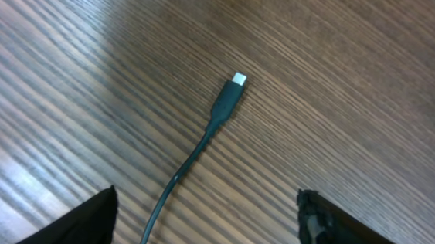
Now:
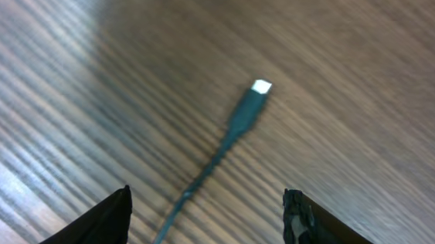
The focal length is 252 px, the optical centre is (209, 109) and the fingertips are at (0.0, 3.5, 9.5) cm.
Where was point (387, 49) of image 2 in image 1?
[356, 41]
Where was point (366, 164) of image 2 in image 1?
[340, 146]
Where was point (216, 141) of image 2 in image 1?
[201, 129]
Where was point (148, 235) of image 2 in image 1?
[143, 217]
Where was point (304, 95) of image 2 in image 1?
[279, 84]
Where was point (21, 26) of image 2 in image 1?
[24, 34]
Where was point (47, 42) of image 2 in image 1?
[47, 48]
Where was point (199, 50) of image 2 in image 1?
[183, 48]
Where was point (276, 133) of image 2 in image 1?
[256, 120]
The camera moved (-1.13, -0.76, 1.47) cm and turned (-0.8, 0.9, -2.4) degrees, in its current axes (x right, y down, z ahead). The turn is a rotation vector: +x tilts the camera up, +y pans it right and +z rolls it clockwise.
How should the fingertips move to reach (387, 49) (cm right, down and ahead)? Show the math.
Same point in image 1: (356, 41)
Lens distortion: small
With the camera's turn undone = (356, 41) rotated by (0.8, -0.9, 2.4) degrees = (354, 44)
Shift in x = 354 - 387 = -33 px
Pixels from centre = 354 - 209 = 145 px
Depth = (focal length * move right - pixels from centre * move ahead) / shift = (252 * (-1.13) - 145 * 1.47) / (-33) = (-284.76 - 213.15) / (-33) = -497.91 / (-33) = 15.1 cm
Right of the camera = (x - centre x) * depth / focal length = (387 - 209) * 15.1 / 252 = 10.7 cm
Down from the camera = (y - centre y) * depth / focal length = (49 - 109) * 15.1 / 252 = -3.6 cm
From the fingertips = (right, down, depth) - fingertips = (10.7, -3.6, 15.1) - (0.0, 3.5, 9.5) = (10.7, -7.1, 5.6) cm
Between the fingers? no
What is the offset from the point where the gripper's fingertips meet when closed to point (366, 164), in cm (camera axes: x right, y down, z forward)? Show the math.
Same point in image 1: (340, 146)
Lens distortion: small
With the camera's turn undone = (340, 146) rotated by (0.8, -0.9, 2.4) degrees = (333, 147)
Shift in x = 333 - 366 = -33 px
Pixels from centre = 333 - 209 = 124 px
Depth = (focal length * move right - pixels from centre * move ahead) / shift = (252 * (-1.13) - 124 * 1.47) / (-33) = (-284.76 - 182.28) / (-33) = -467.04 / (-33) = 14.2 cm
Right of the camera: about 9.0 cm
Down from the camera: about 3.2 cm
From the fingertips = (right, down, depth) - fingertips = (9.0, 3.2, 14.2) - (0.0, 3.5, 9.5) = (9.0, -0.3, 4.7) cm
Between the fingers? no
